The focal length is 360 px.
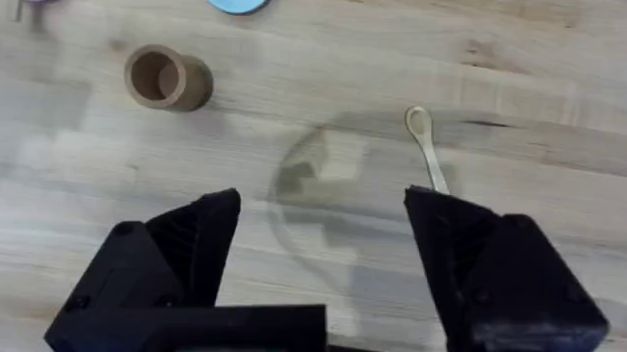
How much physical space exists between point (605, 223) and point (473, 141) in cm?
17.8

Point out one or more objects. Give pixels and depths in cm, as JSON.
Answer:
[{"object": "wooden spoon", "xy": [427, 145], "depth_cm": 39.3}, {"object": "container", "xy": [167, 78], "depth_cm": 39.4}]

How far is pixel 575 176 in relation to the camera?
39.7 cm

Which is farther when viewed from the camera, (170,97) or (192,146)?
(192,146)

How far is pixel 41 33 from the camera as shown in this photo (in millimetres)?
385

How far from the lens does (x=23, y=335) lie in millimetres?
425

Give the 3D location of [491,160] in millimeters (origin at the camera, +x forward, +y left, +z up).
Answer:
(396, -195, 17)

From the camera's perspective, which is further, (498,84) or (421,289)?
(421,289)

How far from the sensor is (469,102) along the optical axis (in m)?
0.389

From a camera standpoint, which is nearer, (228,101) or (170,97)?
(170,97)

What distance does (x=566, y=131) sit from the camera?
1.284ft

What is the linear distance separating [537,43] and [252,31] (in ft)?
0.996

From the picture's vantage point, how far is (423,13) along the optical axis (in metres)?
0.378

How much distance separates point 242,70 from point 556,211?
0.380 metres

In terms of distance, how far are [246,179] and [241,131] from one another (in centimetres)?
5.2

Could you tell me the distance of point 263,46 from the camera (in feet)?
1.261

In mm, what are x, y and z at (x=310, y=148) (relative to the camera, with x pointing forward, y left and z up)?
(397, 4, 30)

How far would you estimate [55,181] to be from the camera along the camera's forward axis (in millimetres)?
404
